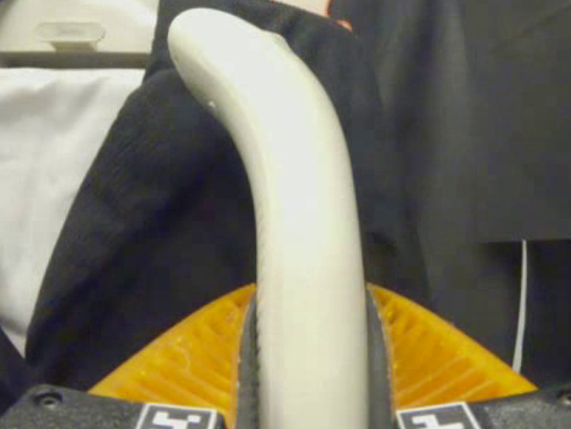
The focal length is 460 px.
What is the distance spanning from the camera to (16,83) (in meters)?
0.219

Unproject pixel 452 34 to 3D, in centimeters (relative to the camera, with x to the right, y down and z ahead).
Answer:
(33.0, -39.3, 79.3)

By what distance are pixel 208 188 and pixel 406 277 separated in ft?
0.398

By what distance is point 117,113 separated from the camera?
0.747 feet

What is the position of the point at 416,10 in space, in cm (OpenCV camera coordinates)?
(26.2, -45.5, 79.8)

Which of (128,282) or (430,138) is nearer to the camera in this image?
(128,282)

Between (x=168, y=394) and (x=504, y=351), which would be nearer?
(x=168, y=394)

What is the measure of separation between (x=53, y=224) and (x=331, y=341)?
0.557 feet

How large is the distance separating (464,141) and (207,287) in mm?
705

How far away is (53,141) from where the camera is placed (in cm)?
22.3

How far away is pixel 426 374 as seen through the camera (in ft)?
0.327

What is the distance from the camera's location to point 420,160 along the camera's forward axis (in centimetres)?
80.0

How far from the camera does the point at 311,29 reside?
10.44 inches

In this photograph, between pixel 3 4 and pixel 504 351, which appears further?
pixel 504 351

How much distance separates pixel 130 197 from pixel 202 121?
0.179 ft

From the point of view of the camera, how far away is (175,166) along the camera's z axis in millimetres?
209

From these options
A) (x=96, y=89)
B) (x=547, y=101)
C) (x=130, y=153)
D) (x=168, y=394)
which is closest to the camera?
(x=168, y=394)

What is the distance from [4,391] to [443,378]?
0.202m

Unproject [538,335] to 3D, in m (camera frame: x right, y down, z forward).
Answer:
(0.460, 0.296, 0.751)

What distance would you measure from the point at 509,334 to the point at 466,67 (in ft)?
1.957

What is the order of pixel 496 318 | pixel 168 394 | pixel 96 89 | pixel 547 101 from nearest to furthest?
1. pixel 168 394
2. pixel 96 89
3. pixel 547 101
4. pixel 496 318

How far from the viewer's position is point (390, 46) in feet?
2.606

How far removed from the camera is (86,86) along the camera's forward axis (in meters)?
0.226
